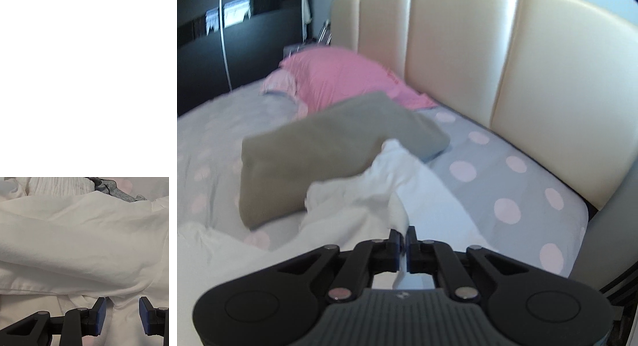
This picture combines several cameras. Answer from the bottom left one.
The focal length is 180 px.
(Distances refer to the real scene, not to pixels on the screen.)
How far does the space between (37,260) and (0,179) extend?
0.115m

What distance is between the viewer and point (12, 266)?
0.583 feet

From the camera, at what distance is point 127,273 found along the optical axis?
0.220 metres

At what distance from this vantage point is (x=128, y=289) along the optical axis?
0.227m

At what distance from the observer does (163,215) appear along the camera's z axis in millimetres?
261

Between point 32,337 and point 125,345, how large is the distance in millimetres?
175

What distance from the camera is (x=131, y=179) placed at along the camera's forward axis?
0.368 metres

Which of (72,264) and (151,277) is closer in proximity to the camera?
(72,264)

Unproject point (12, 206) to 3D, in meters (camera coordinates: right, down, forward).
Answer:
(-0.088, -0.062, 0.196)

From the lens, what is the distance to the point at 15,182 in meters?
0.204

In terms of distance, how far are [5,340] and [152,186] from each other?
37.9 centimetres

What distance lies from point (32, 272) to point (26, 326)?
107 mm

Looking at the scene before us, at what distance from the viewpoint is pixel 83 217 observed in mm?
231

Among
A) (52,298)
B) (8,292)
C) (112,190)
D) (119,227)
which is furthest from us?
(112,190)

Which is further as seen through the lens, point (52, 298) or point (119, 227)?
point (119, 227)

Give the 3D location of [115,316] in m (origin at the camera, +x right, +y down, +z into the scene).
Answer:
(0.039, 0.074, 0.235)

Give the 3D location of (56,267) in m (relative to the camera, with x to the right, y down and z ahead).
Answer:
(-0.031, 0.006, 0.196)

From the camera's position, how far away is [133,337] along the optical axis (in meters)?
0.214

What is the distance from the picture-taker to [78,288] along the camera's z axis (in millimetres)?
216

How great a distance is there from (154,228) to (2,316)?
23.3 centimetres

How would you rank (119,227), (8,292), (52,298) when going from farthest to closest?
(119,227) > (52,298) > (8,292)

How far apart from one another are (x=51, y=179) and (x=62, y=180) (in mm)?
17
